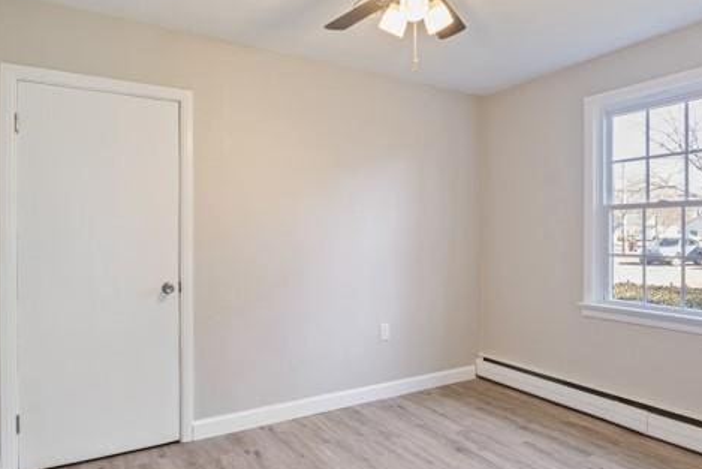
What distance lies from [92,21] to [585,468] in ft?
12.1

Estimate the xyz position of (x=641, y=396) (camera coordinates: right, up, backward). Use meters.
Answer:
(1.87, -1.04, -3.08)

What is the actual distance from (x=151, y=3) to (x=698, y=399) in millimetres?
3830

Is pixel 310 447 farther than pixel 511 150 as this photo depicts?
No

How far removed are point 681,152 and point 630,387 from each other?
154 centimetres

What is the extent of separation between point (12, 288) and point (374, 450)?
2.17m

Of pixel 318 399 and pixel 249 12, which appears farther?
pixel 318 399

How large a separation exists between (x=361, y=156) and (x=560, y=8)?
1.60m

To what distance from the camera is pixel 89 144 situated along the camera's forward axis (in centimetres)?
260

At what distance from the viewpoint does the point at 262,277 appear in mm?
3156

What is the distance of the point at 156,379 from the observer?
2.80 metres

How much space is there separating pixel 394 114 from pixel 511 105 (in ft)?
3.43

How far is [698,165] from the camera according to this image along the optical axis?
2872mm

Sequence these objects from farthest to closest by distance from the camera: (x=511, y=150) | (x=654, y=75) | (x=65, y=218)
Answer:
(x=511, y=150) > (x=654, y=75) > (x=65, y=218)

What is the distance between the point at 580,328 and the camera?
3.46 m

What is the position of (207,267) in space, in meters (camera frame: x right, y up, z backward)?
(-0.90, -0.21, -2.96)

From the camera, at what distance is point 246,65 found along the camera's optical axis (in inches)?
122

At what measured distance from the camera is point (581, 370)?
11.3 ft

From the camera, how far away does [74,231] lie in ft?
8.40

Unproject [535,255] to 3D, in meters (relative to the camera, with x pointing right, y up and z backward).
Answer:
(1.47, -0.17, -3.80)

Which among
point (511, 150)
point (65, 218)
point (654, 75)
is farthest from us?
point (511, 150)

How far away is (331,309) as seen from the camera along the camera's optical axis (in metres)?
3.44
